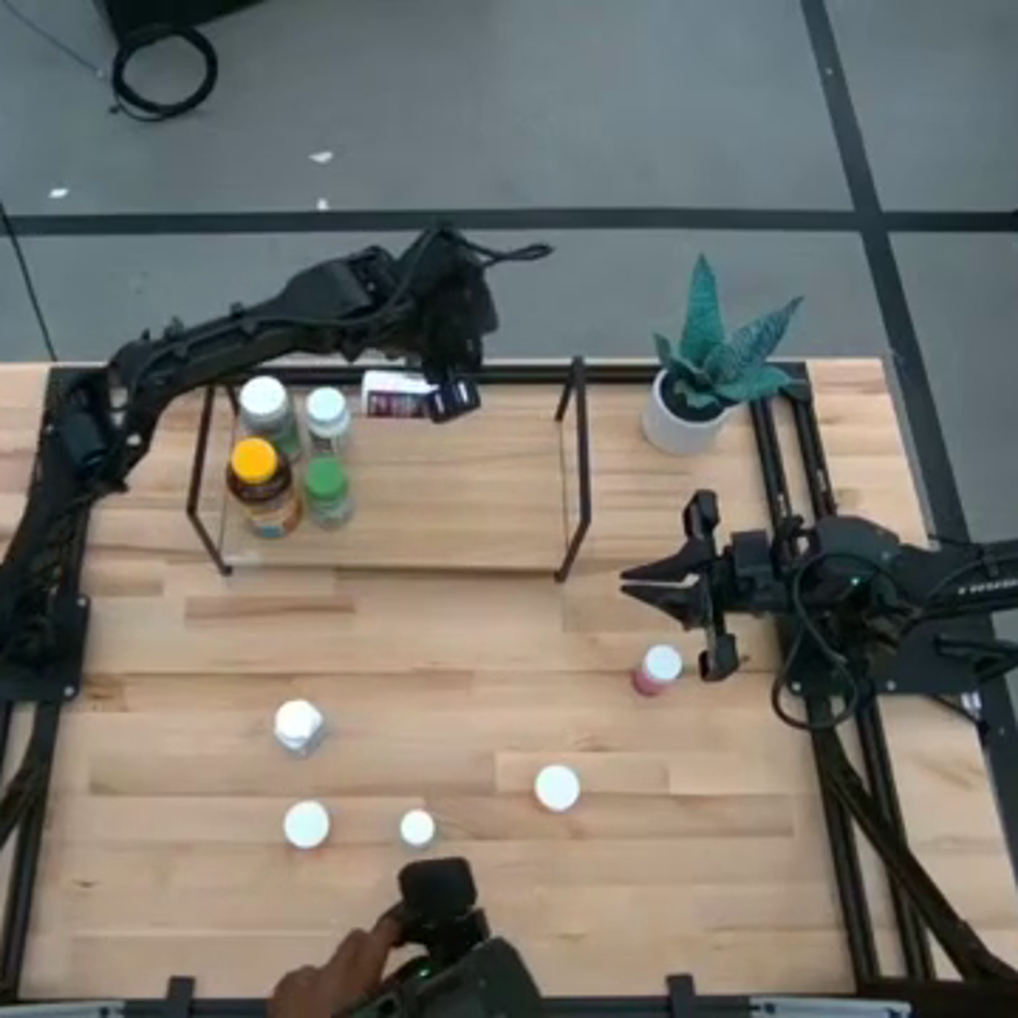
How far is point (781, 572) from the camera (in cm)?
85.0
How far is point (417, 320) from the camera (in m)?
0.875
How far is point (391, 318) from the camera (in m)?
0.810
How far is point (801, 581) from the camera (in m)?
0.848
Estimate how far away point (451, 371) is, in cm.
95.9
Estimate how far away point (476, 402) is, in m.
0.932
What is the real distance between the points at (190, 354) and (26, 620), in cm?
35.2
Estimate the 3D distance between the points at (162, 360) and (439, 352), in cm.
30.5
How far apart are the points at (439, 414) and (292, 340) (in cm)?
21.0
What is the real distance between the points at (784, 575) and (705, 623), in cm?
8.7
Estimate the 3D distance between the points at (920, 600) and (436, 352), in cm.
52.1
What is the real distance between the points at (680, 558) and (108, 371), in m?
0.547
